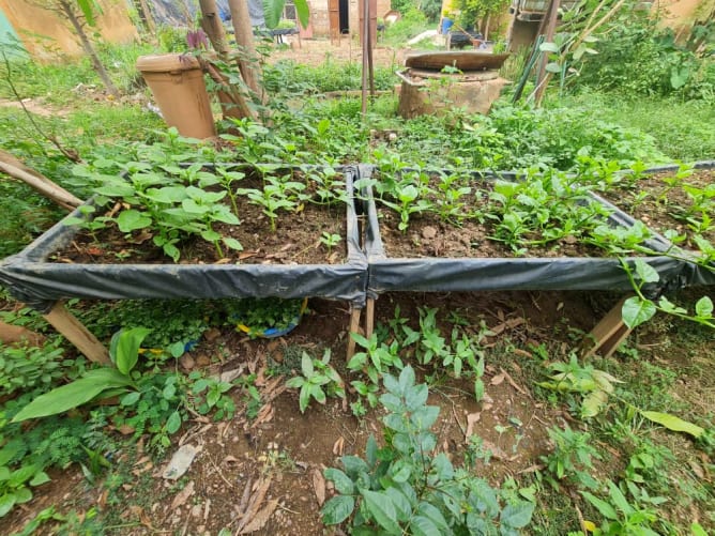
1. How far does the beige plastic bin lie from the point of view of this shot, in m? Leave out the unit.
2.07
2. How far does the green broad leaf plant at column 92, row 380 lie from the point of view of this shot, in m? Leave out the unit.
1.04
3. In the real world, how long is the beige plastic bin, in m? Leave out the unit.
0.58
4. length the green broad leaf plant at column 92, row 380 please
Answer in m. Leave out the unit.
0.49
5. Distance, the green broad leaf plant at column 92, row 380 to the beige plastic bin at column 179, row 92, in m? Leave out the unit.
1.74
